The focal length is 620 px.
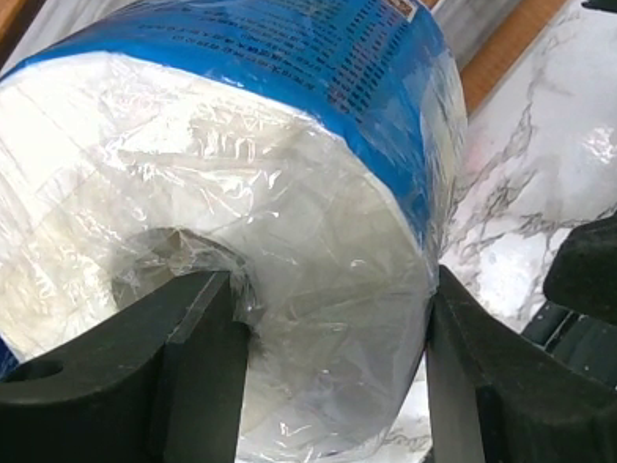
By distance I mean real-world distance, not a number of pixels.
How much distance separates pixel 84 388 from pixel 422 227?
0.066 m

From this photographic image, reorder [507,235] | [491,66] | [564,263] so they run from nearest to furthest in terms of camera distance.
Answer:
[564,263], [491,66], [507,235]

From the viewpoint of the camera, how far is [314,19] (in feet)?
0.424

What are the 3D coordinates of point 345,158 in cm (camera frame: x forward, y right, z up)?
(10.5, 0.6, 1.3)

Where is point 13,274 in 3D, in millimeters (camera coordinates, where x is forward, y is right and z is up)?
(133, -60, -9)

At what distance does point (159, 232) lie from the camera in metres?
0.118

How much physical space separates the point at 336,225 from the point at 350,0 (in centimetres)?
6.4

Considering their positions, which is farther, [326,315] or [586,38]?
[586,38]

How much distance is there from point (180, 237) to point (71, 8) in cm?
35.8

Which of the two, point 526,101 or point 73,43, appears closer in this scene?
point 73,43

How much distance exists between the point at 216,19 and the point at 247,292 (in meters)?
0.052

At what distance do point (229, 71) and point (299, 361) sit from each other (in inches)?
2.31

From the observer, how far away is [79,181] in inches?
4.59

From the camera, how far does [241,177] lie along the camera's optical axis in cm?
10.8

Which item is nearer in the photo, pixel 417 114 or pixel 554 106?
pixel 417 114

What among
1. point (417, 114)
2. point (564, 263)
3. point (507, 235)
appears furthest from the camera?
point (507, 235)

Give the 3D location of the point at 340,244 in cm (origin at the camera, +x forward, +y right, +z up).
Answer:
(11.2, 0.6, -0.2)

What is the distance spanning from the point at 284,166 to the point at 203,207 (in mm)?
17

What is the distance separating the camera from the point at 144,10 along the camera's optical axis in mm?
123

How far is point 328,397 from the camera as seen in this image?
0.425 feet

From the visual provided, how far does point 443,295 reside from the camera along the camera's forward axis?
0.116m

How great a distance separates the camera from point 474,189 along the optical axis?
1.252 ft

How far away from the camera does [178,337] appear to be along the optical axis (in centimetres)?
9.1
